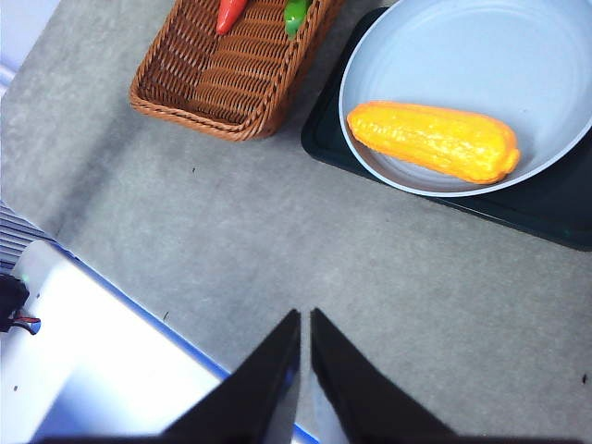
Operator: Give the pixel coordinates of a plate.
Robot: (481, 55)
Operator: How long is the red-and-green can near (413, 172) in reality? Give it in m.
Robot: No red-and-green can in view.
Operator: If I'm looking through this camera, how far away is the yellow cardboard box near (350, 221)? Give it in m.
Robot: No yellow cardboard box in this image.
